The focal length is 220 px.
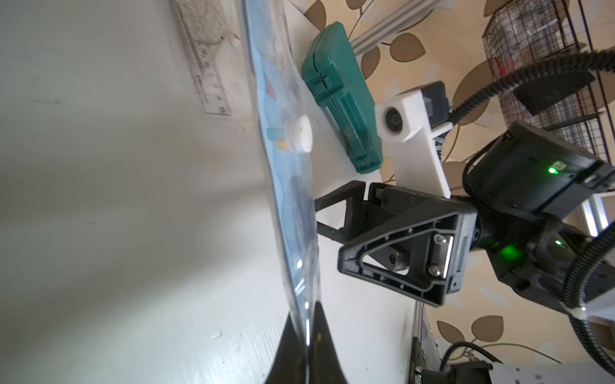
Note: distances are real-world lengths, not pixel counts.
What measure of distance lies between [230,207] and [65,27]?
5.30 inches

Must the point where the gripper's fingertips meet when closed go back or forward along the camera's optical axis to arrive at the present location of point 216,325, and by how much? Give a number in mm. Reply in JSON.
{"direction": "forward", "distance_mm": 52}

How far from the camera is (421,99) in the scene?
7.00 inches

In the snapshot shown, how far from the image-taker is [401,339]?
0.45 metres

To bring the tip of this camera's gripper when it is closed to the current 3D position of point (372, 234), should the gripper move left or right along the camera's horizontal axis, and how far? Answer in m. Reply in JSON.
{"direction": "right", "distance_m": 0.047}

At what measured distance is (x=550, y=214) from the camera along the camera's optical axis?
18.9 centimetres

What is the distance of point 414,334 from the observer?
53.2 centimetres

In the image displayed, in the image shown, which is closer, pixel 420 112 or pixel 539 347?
pixel 420 112

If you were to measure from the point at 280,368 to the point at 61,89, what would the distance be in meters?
0.16

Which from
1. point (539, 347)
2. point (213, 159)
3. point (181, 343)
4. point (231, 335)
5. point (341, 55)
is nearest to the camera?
point (181, 343)

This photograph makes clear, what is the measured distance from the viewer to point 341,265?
0.14 metres

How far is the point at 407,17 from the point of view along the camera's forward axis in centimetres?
58.1

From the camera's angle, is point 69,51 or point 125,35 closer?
point 69,51

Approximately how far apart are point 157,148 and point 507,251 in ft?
1.06

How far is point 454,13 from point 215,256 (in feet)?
2.50

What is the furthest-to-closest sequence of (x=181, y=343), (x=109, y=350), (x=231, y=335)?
1. (x=231, y=335)
2. (x=181, y=343)
3. (x=109, y=350)

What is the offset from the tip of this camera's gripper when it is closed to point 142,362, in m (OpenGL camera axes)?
(-0.086, -0.033, -0.017)

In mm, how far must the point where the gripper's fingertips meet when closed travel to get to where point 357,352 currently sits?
261

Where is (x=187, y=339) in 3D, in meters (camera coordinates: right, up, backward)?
(-0.073, -0.085, -0.131)

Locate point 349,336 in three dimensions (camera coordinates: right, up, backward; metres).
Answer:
(0.058, -0.182, -0.287)

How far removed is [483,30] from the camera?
528 mm

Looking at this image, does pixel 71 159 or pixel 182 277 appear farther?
pixel 182 277

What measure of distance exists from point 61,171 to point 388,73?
736 mm

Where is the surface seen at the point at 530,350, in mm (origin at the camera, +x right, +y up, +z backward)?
(624, -415, -593)

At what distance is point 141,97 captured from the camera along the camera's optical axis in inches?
5.58

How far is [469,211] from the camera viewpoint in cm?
15.6

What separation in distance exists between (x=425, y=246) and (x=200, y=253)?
6.45 inches
